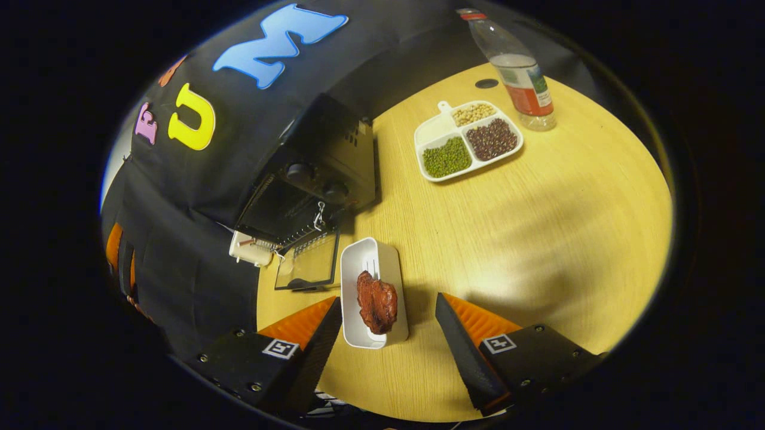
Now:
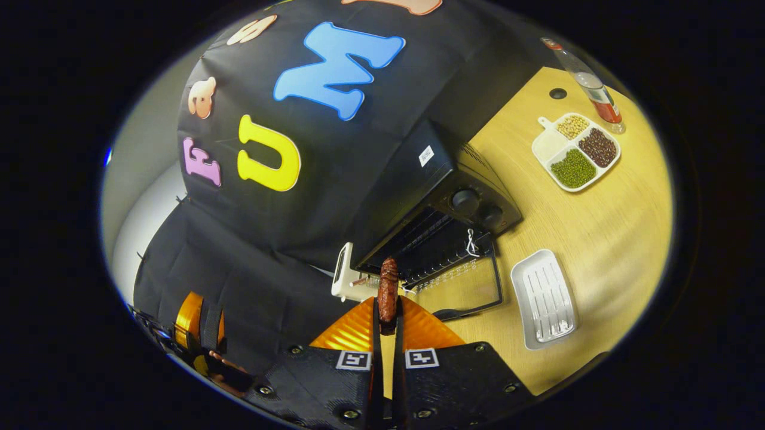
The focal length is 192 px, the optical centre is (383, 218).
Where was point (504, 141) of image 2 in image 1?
[401, 122]
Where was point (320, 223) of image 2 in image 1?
[227, 183]
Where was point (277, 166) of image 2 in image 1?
[197, 127]
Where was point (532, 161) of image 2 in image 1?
[411, 144]
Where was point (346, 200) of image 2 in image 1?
[248, 162]
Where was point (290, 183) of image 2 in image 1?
[204, 143]
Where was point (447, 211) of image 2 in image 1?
[290, 182]
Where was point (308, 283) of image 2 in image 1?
[216, 244]
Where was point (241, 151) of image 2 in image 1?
[174, 114]
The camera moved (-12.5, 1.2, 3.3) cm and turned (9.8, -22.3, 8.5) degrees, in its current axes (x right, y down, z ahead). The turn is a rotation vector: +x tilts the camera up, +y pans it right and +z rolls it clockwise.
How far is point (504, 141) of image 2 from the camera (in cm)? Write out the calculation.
In image 1: (401, 122)
Lens distortion: too large to triangulate
Depth by eye ~ 34.9 cm
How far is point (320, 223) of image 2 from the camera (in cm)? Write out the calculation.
In image 1: (227, 183)
Lens distortion: too large to triangulate
Depth by eye ~ 78.0 cm
